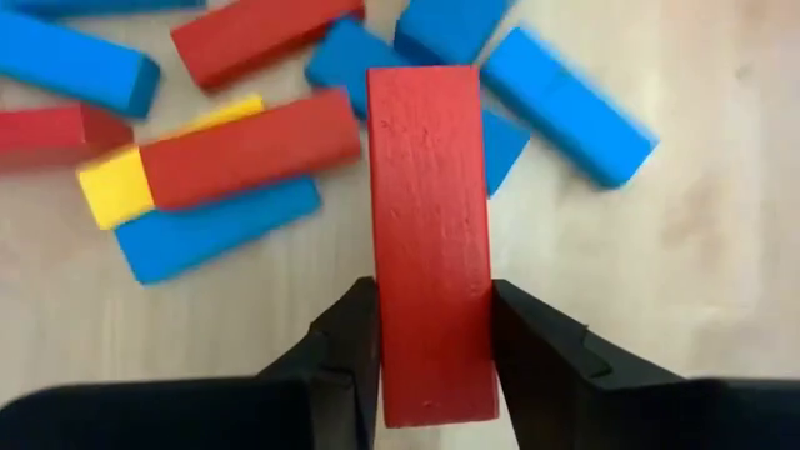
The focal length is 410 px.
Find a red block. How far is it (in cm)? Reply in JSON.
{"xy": [426, 133], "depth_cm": 9.5}
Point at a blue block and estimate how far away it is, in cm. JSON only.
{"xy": [84, 68], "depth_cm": 14.9}
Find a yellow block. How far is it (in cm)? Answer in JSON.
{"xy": [113, 179], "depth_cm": 14.8}
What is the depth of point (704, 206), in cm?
17.6
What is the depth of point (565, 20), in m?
0.17
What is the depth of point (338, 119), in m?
0.14
